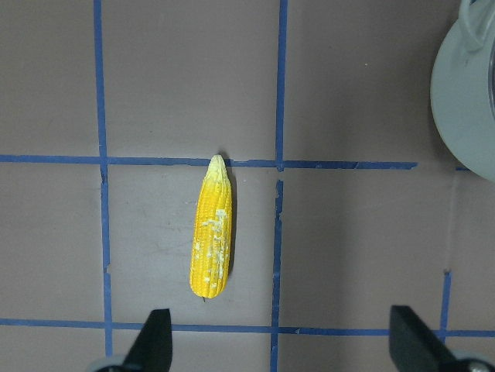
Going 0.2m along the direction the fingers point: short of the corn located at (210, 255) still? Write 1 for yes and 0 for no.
1
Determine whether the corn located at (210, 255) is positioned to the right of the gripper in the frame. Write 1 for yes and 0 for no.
0
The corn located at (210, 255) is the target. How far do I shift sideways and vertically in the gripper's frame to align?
left 0.064m and down 0.061m
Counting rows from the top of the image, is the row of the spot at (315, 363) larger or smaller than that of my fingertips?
larger
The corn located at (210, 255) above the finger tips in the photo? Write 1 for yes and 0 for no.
1
